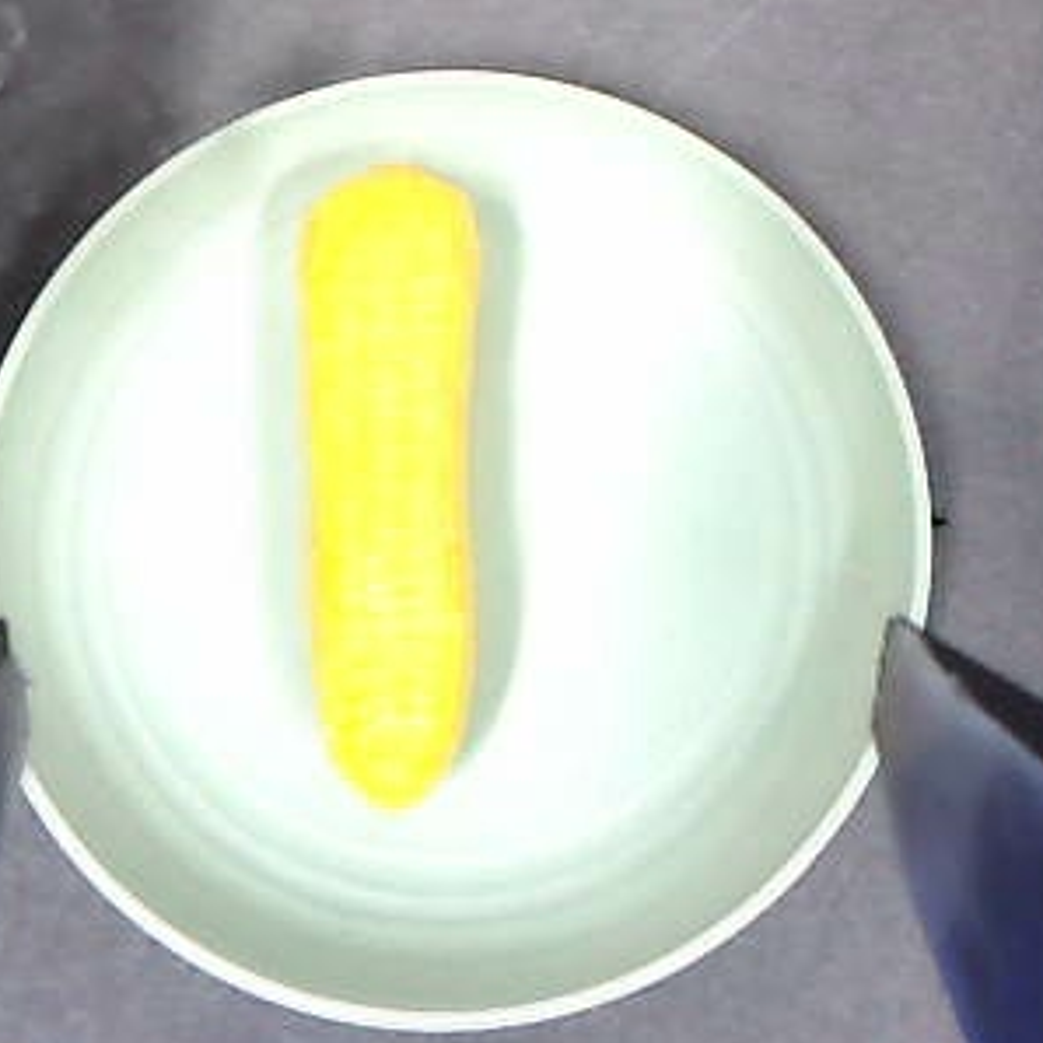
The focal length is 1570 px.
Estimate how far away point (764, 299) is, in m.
0.35
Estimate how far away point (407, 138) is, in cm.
36.2
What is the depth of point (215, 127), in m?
0.39
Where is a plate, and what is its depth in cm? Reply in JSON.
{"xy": [705, 400], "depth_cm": 35.3}
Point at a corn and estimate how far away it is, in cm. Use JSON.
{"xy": [386, 488], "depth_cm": 31.6}
